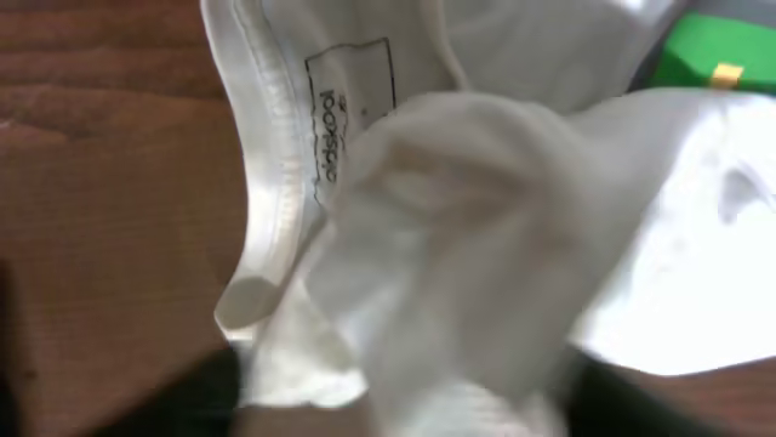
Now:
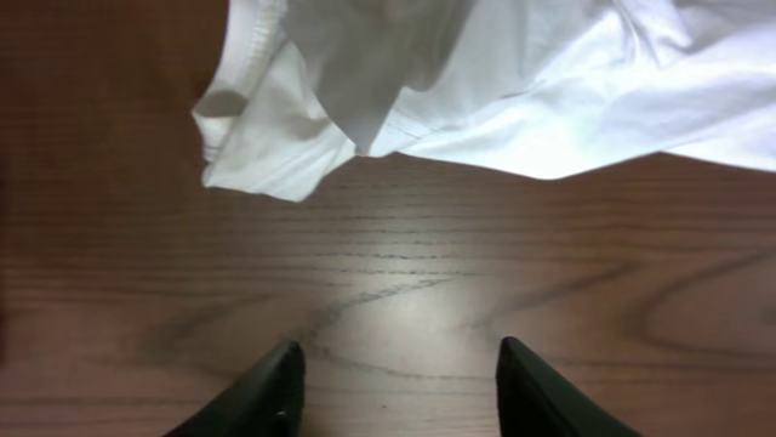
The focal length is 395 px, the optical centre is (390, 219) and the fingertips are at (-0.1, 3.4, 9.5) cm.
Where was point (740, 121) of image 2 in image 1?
out of view
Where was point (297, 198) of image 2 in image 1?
[339, 401]
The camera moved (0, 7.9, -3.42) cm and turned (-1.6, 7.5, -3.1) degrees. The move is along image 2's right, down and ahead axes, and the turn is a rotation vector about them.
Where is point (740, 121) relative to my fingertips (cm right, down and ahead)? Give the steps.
In image 1: out of view, so can't triangulate
Estimated depth ~ 17.8 cm
Right of the camera ~ 16.0 cm
Down from the camera ~ -4.5 cm
Offset = (right, down, depth) - fingertips = (16.0, -4.5, 17.8) - (-0.1, 3.4, 9.5) = (16.1, -7.9, 8.3) cm
Is that point where the fingertips would close? no
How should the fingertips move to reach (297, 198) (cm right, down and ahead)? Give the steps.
In image 1: (339, 401)
Lens distortion: small
Corrected for the turn = (339, 401) rotated by (1.6, -7.5, 3.1) degrees = (276, 388)
Shift in y = 388 - 198 = 190 px
Pixels from centre = 388 - 219 = 169 px
Depth = (focal length * move down - pixels from centre * move ahead) / shift = (395 * 7.9 - 169 * (-3.42)) / 190 = (3120.5 - (-577.98)) / 190 = 3698.48 / 190 = 19.5 cm
Right of the camera = (x - centre x) * depth / focal length = (297 - 390) * 19.5 / 395 = -4.6 cm
Down from the camera = (y - centre y) * depth / focal length = (198 - 219) * 19.5 / 395 = -1.0 cm
Offset = (right, down, depth) - fingertips = (-4.6, -1.0, 19.5) - (-0.1, 3.4, 9.5) = (-4.5, -4.4, 10.0) cm
Is that point where the fingertips would close? no
